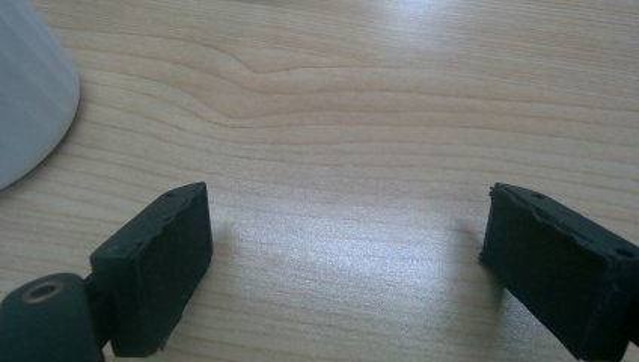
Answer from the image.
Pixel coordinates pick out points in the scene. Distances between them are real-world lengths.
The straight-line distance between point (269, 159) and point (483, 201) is 74 millimeters.
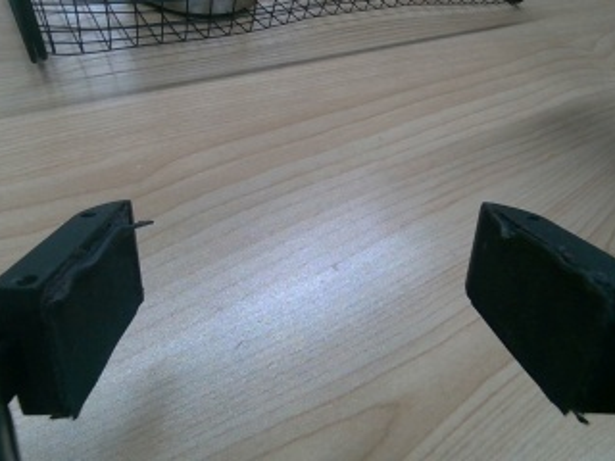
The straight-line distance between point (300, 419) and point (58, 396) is 84 millimeters.
